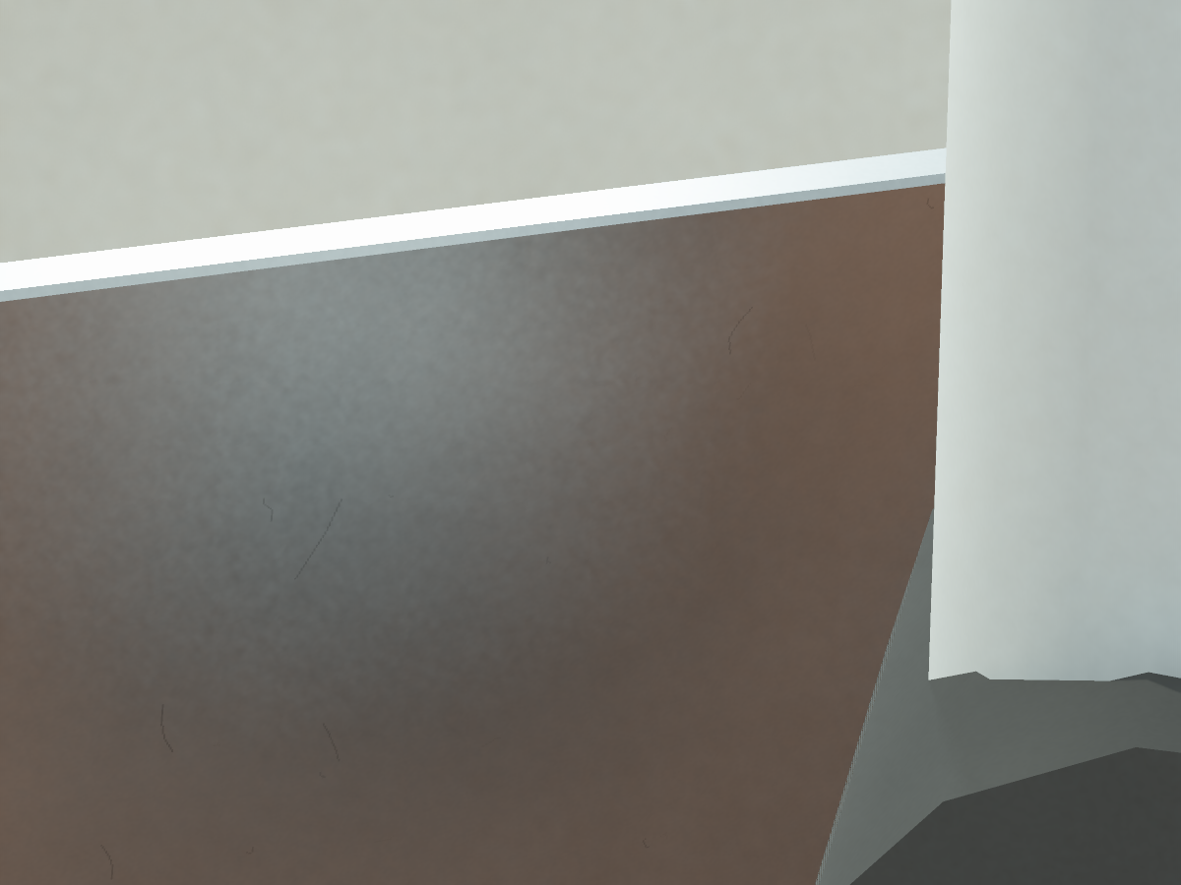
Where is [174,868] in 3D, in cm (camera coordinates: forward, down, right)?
(56.1, 6.3, -6.1)

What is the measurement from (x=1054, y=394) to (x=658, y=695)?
0.650 feet

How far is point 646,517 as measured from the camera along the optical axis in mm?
554

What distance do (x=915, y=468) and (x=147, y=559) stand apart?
120 millimetres

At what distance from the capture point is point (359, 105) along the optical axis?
1.21 m

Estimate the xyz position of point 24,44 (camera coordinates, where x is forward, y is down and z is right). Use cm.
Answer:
(115.4, -12.1, -17.2)

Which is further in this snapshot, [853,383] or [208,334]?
[853,383]

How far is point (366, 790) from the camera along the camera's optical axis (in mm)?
566

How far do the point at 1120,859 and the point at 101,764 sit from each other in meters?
0.20

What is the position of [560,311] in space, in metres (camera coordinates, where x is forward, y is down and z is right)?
(0.523, -0.018, -0.004)

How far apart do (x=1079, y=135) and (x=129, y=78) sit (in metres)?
0.82

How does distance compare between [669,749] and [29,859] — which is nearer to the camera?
[29,859]

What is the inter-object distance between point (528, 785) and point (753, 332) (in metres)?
0.09

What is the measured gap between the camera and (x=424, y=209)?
1236mm

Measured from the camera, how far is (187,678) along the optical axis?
1.767 ft

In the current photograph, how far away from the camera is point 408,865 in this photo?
58.0 cm

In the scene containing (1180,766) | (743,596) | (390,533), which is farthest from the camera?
(743,596)

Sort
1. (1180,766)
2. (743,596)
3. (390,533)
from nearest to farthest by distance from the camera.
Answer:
(1180,766) < (390,533) < (743,596)

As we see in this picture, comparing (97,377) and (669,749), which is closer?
(97,377)

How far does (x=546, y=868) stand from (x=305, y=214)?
64.7 centimetres

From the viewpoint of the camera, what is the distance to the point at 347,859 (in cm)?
57.4

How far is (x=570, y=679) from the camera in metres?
0.57

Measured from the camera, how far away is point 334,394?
0.52 meters
